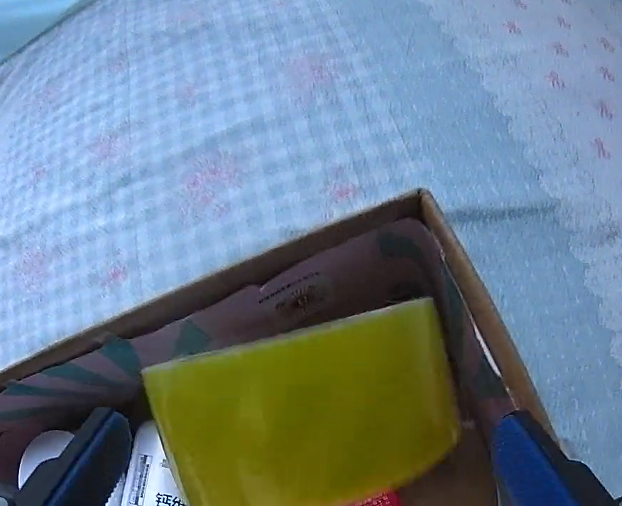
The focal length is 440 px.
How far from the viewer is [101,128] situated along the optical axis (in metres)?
0.33

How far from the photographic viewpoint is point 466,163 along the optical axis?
24.4cm

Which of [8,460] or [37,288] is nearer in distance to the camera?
[8,460]

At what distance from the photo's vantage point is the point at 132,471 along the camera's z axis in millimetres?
175

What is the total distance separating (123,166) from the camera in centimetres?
30.7

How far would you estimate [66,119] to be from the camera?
35.3 cm

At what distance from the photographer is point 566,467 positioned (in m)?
0.07

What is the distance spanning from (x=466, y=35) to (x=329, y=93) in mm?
116

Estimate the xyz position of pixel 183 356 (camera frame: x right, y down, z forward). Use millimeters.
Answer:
(-55, 44, 178)

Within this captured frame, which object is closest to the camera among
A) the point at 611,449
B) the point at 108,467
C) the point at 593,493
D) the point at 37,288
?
the point at 593,493

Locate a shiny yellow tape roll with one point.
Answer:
(302, 416)

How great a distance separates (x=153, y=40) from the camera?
0.36m

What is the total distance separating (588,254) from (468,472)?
0.448 ft

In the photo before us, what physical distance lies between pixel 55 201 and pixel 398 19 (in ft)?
1.02

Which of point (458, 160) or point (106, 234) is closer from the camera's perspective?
point (458, 160)

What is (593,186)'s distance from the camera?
0.22m

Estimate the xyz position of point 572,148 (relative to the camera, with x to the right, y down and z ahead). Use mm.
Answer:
(163, -69, 232)

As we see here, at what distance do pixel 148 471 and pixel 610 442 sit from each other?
0.23m
